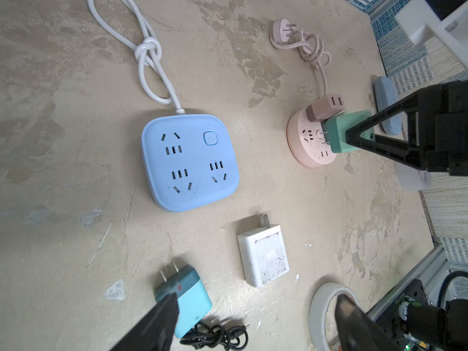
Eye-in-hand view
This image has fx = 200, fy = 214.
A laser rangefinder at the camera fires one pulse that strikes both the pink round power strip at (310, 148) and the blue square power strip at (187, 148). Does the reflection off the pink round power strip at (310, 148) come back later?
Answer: yes
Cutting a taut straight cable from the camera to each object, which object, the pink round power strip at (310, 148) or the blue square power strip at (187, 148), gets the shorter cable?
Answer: the blue square power strip
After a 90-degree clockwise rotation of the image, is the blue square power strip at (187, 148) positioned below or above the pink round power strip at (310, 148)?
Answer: above
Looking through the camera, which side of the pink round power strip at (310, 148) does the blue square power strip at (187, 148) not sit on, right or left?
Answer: right
